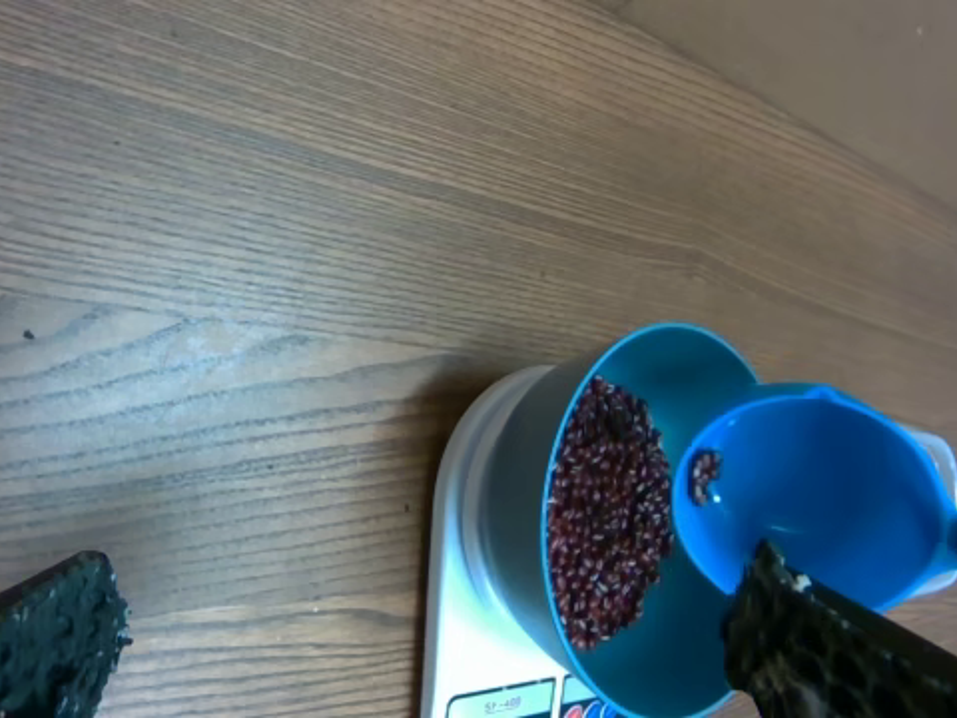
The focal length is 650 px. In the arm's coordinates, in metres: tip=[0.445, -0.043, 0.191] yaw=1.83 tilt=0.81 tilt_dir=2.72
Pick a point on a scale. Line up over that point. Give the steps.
Scale: pixel (491, 677)
Spot straight below the gripper: (163, 502)
Gap right in the image ≈ 0.151 m
Gap up in the image ≈ -0.086 m
Image right, in the arm's axes = (cos(yaw), sin(yaw)) = (cos(1.83), sin(1.83)) = (-0.256, 0.967)
Image up, in the arm's axes = (-sin(yaw), cos(yaw)) = (-0.967, -0.256)
Move = gap right × image right + gap up × image up = 0.151 × (-0.256, 0.967) + (-0.086) × (-0.967, -0.256) = (0.045, 0.168) m
Target = tip + move = (0.445, -0.043) + (0.045, 0.168) = (0.490, 0.125) m
Distance to move = √(0.045² + 0.168²) = 0.174 m
Lined up before the move (within 0.02 m)? 0.174 ≥ 0.02, so no
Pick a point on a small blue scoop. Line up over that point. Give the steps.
Small blue scoop: pixel (824, 487)
Spot straight below the gripper: (163, 502)
Gap right in the image ≈ 0.210 m
Gap up in the image ≈ 0.008 m
Image right, in the arm's axes = (cos(yaw), sin(yaw)) = (cos(1.83), sin(1.83)) = (-0.256, 0.967)
Image up, in the arm's axes = (-sin(yaw), cos(yaw)) = (-0.967, -0.256)
Move = gap right × image right + gap up × image up = 0.210 × (-0.256, 0.967) + 0.008 × (-0.967, -0.256) = (-0.061, 0.201) m
Target = tip + move = (0.445, -0.043) + (-0.061, 0.201) = (0.384, 0.158) m
Distance to move = √((-0.061)² + 0.201²) = 0.210 m
Lined up before the move (within 0.02 m)? 0.210 ≥ 0.02, so no
